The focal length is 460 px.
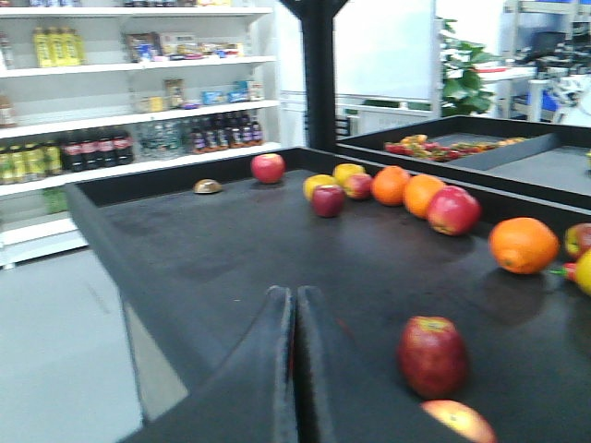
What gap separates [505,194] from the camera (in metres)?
0.931

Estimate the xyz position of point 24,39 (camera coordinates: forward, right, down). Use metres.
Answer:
(2.606, -1.513, -0.949)

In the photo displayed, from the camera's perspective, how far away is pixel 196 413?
0.212ft

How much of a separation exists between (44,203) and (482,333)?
2902 mm

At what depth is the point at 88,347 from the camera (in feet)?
5.800

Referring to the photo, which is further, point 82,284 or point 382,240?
point 82,284

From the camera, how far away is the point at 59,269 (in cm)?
246.0

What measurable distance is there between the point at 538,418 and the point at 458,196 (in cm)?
49.0

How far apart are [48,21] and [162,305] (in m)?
2.700

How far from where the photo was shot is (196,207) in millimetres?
1151

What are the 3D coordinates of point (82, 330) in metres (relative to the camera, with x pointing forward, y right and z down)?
(1.876, -0.853, 0.503)

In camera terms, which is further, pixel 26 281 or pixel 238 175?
pixel 26 281

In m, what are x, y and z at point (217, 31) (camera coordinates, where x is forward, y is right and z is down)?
(3.197, -0.525, -1.221)

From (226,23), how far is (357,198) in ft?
8.221

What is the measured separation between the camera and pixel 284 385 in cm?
7.6

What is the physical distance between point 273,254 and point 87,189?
0.581 m

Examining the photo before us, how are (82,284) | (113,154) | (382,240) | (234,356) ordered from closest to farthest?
(234,356)
(382,240)
(82,284)
(113,154)

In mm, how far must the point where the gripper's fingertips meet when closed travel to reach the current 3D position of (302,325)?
24

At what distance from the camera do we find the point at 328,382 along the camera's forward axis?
75 mm

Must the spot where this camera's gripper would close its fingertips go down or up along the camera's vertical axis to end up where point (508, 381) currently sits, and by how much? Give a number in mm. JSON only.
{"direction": "down", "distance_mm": 164}

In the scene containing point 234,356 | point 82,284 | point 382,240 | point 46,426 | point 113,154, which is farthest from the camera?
point 113,154

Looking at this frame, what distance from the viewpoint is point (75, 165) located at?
2727mm

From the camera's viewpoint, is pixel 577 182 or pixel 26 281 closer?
pixel 577 182

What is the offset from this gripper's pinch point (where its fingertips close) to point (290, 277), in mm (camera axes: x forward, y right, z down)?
(649, -5, 89)

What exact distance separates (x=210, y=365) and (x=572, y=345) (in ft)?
1.446

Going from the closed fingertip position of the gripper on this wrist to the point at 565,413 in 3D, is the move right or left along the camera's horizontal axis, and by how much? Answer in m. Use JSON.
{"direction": "right", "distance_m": 0.275}

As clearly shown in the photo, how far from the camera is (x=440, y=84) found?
184.4 cm
